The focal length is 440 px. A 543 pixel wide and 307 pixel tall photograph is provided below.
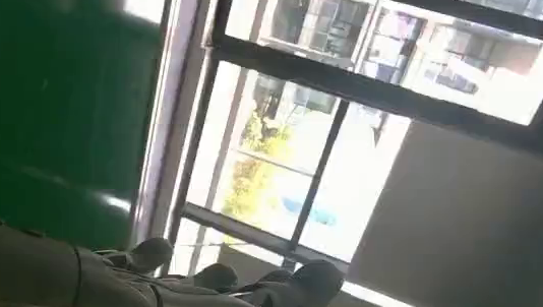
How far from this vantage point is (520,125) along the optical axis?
6.860 ft

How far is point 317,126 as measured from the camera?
2.375m

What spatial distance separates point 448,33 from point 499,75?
0.978ft

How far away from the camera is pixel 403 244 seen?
2.333m

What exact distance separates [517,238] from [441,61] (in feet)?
2.997

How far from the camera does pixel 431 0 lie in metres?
2.091

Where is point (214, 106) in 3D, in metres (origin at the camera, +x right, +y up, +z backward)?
(-0.328, 0.263, -2.445)

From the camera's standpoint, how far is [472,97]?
7.109ft

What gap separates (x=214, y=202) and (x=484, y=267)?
1.453m

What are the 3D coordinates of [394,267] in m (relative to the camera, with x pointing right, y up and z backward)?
(0.629, -0.599, -2.371)

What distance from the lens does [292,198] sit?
251.6 centimetres

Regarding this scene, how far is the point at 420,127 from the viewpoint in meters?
2.194

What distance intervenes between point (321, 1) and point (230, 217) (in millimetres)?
1294

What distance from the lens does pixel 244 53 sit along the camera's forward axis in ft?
7.563

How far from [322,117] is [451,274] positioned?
3.377 ft

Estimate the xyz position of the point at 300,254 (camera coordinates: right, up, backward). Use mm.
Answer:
(157, -582, -2554)

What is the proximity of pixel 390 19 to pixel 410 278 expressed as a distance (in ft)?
4.288

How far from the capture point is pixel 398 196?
2284mm
